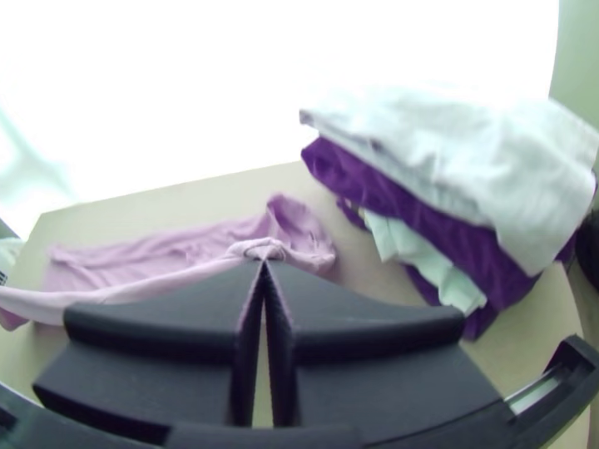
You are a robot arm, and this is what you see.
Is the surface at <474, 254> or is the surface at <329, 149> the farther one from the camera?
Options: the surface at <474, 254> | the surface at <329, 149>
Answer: the surface at <329, 149>
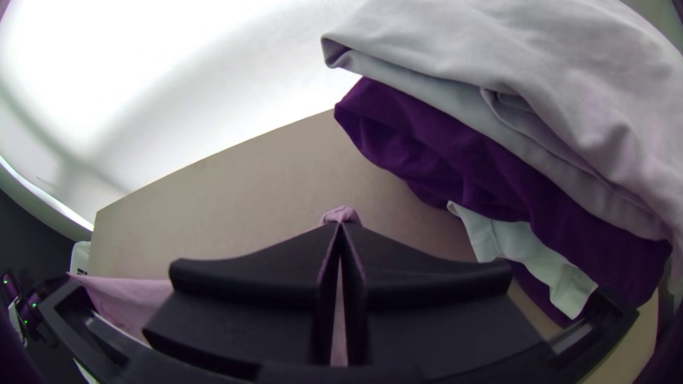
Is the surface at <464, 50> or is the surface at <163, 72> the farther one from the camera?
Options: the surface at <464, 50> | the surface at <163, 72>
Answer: the surface at <163, 72>
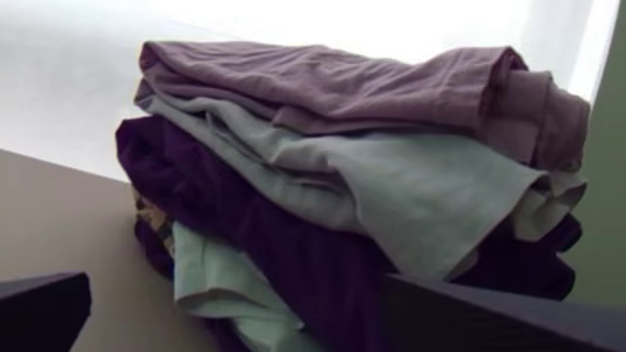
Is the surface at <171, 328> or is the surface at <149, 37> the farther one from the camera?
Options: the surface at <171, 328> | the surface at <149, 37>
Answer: the surface at <149, 37>
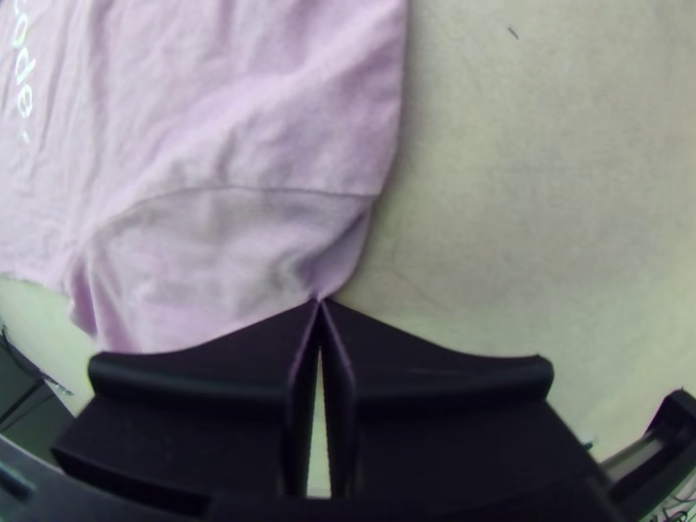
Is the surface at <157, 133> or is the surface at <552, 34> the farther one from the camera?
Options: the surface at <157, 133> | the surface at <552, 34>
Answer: the surface at <157, 133>
